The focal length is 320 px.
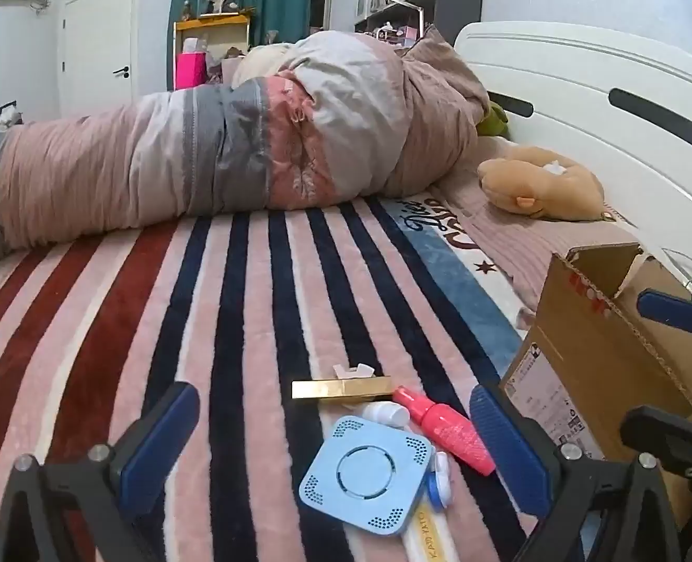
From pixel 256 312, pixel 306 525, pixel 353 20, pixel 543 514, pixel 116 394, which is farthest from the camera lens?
pixel 353 20

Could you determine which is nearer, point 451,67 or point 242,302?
point 242,302

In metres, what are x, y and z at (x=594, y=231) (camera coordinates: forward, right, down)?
(0.429, 0.432, -0.090)

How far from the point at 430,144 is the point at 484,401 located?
22.84 inches

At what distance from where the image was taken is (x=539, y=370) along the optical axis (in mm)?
227

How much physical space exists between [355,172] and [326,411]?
17.18 inches

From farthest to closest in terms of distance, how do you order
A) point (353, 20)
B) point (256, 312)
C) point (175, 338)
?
point (353, 20) → point (256, 312) → point (175, 338)

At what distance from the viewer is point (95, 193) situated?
40.1 centimetres

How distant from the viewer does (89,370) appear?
256 mm

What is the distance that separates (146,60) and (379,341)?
10.453 ft

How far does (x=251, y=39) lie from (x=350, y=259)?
104.03 inches

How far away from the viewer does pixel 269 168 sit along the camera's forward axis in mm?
524

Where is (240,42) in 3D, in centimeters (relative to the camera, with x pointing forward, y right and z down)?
(201.9, -85.9, -200.8)

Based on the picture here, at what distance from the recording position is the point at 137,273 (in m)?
0.404

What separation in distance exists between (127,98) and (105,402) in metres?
3.168

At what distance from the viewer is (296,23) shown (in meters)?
2.025

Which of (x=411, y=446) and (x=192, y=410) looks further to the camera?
(x=411, y=446)

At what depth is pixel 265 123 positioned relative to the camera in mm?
488

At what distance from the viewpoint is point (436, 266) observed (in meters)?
0.487

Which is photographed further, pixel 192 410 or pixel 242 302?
pixel 242 302

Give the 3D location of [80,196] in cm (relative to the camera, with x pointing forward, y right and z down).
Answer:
(38.7, -44.3, -14.8)

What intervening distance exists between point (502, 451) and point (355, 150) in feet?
1.728

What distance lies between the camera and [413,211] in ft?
2.119
